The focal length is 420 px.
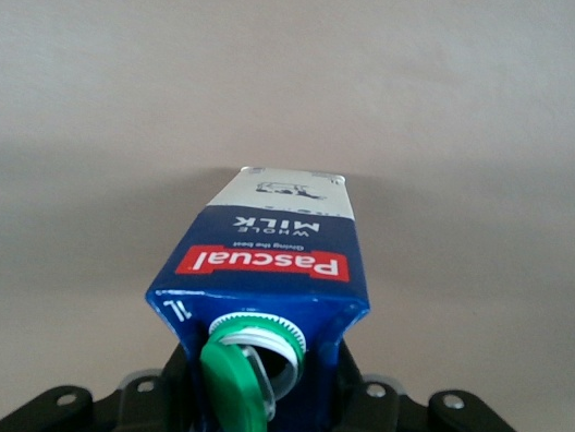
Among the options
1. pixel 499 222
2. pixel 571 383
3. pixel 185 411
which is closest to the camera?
pixel 185 411

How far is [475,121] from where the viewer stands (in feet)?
1.195

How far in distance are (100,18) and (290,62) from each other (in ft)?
0.503

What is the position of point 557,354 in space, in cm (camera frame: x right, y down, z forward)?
(27.5, 14.1, 42.7)

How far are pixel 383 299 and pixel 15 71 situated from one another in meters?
0.370

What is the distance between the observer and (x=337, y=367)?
0.431ft

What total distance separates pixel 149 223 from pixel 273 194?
0.186 meters

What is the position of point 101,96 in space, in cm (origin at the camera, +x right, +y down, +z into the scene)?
(-15.1, -9.7, 34.3)

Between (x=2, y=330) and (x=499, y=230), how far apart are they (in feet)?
1.533

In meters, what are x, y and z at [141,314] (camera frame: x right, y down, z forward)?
(-0.135, 0.091, 0.392)

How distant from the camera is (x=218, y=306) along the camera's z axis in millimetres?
124

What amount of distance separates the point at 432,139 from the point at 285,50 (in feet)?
0.483

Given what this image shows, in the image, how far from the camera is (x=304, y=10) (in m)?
0.336

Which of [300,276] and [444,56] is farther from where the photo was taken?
[444,56]

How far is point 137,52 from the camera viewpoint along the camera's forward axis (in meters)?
0.336

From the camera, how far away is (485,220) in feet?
1.268

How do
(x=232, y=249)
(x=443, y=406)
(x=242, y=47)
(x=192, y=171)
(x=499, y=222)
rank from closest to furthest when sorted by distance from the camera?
1. (x=443, y=406)
2. (x=232, y=249)
3. (x=242, y=47)
4. (x=192, y=171)
5. (x=499, y=222)

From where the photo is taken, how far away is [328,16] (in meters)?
0.338

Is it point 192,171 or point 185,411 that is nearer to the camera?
point 185,411

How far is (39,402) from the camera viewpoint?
108 millimetres

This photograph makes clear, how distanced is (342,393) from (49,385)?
390mm

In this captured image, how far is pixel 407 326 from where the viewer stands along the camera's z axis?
1.341 ft

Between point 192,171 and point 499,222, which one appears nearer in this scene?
point 192,171
